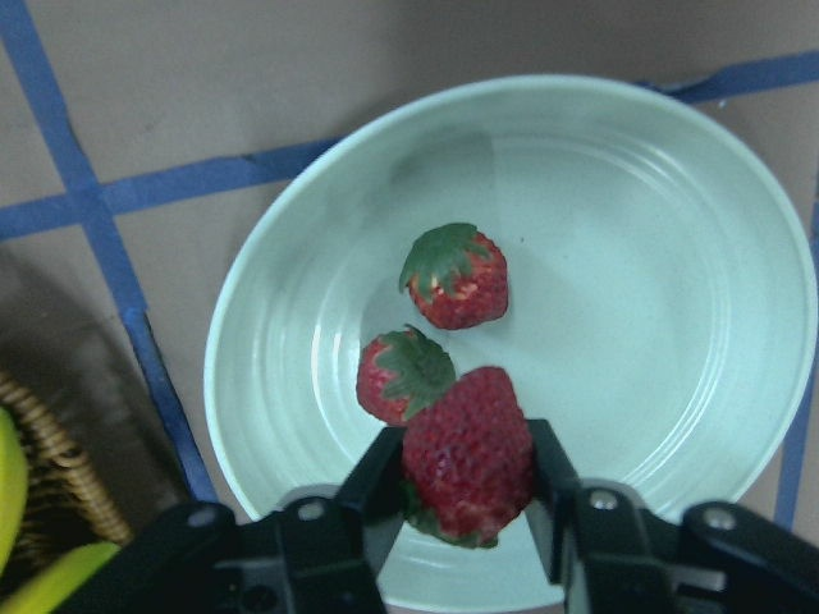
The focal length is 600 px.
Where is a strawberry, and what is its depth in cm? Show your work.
Location: (453, 274)
Edge pixels: (453, 223), (453, 329)
Size in the image = 329 - 223 = 106 px
Physical size ~ 3.1 cm
Depth = focal length * physical size / size in the image = 600 * 3.1 / 106 = 17.5 cm
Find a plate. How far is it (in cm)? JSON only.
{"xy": [655, 333], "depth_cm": 20.8}
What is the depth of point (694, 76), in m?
0.180
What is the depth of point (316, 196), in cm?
16.2
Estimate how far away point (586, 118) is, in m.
0.164
